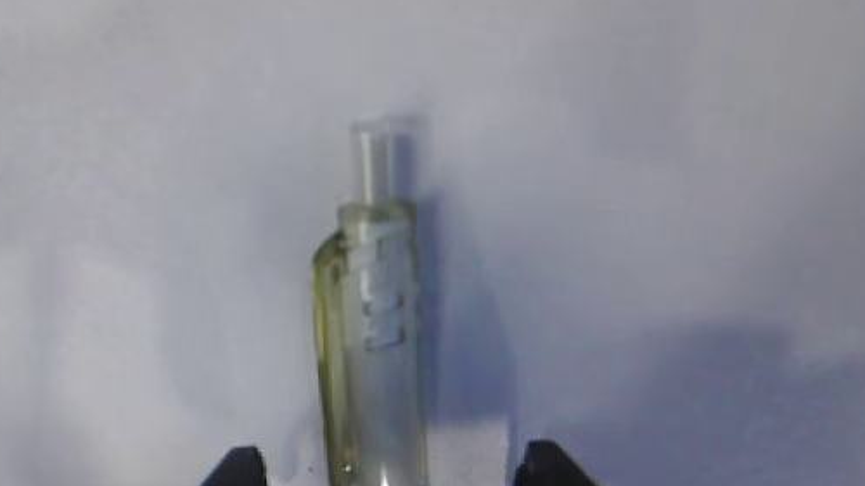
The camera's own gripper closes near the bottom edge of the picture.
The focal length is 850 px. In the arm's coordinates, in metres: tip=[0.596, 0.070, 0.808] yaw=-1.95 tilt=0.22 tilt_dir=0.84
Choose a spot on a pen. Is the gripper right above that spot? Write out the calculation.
Pen: at (386, 481)
Where the gripper would land: (385, 464)
Gap right in the picture ≈ 0.001 m
Gap up in the picture ≈ -0.002 m
Picture right, in the arm's axes = (cos(yaw), sin(yaw)) = (cos(-1.95), sin(-1.95)) = (-0.370, -0.929)
Picture up, in the arm's axes = (-sin(yaw), cos(yaw)) = (0.929, -0.370)
Move = gap right × picture right + gap up × picture up = 0.001 × (-0.370, -0.929) + (-0.002) × (0.929, -0.370) = (-0.002, 0.000) m
New position = tip + move = (0.596, 0.070) + (-0.002, 0.000) = (0.594, 0.070) m
Length of the move = √((-0.002)² + 0.000²) = 0.002 m
Lined up (within 0.02 m)? 0.002 < 0.02, so yes
